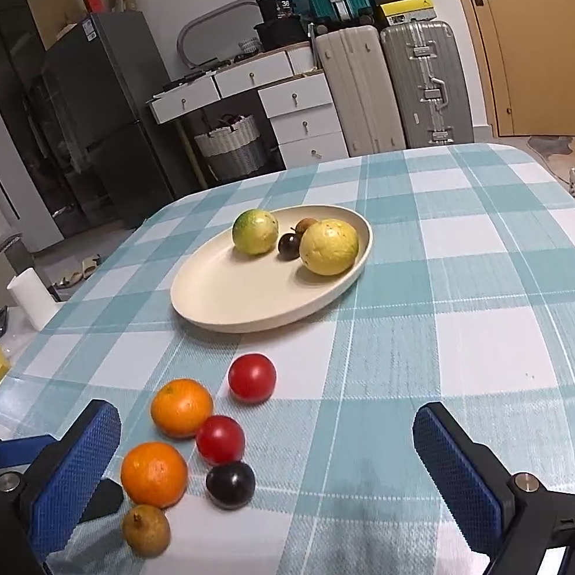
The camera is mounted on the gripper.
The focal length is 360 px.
Which direction, right or left as seen by the camera, moves the orange fruit @ [154, 473] horizontally farther from the red tomato @ [251, 376]?
=> Left
To set a cup at the far left of the pair in the image, next to which object should it go, the orange fruit @ [154, 473] or the red tomato @ [251, 376]?
=> The orange fruit
